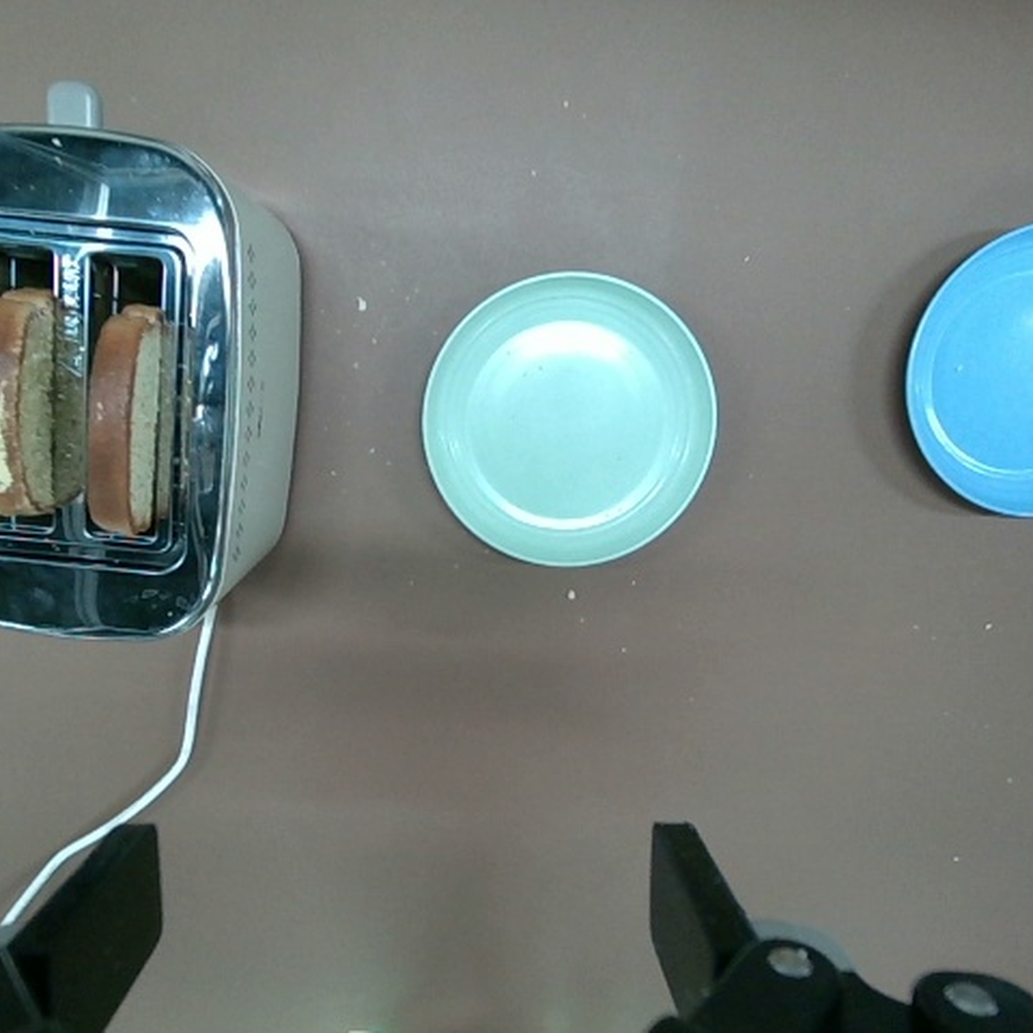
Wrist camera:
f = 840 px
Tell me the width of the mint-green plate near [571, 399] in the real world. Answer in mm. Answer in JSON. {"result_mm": 197}
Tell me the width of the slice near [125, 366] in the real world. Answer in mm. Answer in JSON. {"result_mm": 32}
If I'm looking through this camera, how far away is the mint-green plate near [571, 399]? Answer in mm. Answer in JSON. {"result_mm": 576}
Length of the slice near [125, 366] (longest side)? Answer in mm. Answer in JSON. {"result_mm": 104}
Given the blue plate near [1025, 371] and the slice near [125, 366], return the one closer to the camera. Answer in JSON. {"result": "slice"}
